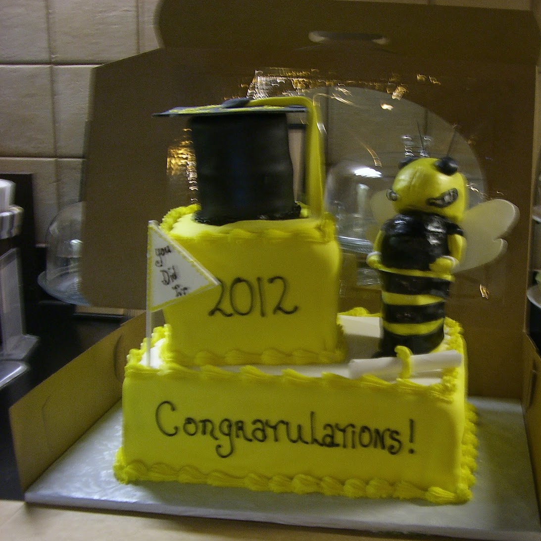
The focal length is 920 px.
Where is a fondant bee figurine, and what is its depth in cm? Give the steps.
Location: (419, 252)
Endpoints: (406, 347), (433, 159)
Size in the image = √((433 − 406)² + (347 − 159)²) = 190 px
Real size ≈ 17.2 cm
Distance from the camera = focal length × real size / size in the image = 920 × 17.2 / 190 = 83.3 cm
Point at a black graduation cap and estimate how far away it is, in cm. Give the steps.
Location: (242, 162)
Endpoints: (223, 103), (261, 219)
Size in the image = √((261 − 223)² + (219 − 103)²) = 122 px
Real size ≈ 10.7 cm
Distance from the camera = focal length × real size / size in the image = 920 × 10.7 / 122 = 80.7 cm
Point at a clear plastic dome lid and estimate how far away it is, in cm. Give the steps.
Location: (64, 256)
Endpoints: (62, 299), (69, 205)
Size in the image = √((69 − 62)² + (299 − 205)²) = 94 px
Real size ≈ 11.5 cm
Distance from the camera = focal length × real size / size in the image = 920 × 11.5 / 94 = 112.6 cm
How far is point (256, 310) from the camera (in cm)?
83.2
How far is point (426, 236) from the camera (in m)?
0.820
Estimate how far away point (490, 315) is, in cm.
100.1
